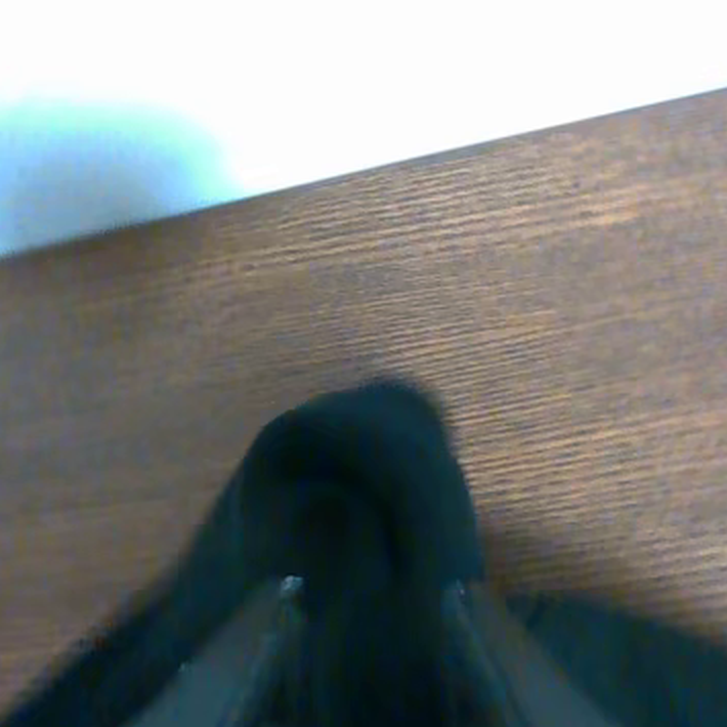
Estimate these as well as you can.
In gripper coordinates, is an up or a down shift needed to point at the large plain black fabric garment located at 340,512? Down.
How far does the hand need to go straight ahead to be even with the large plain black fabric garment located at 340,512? 0.050 m.
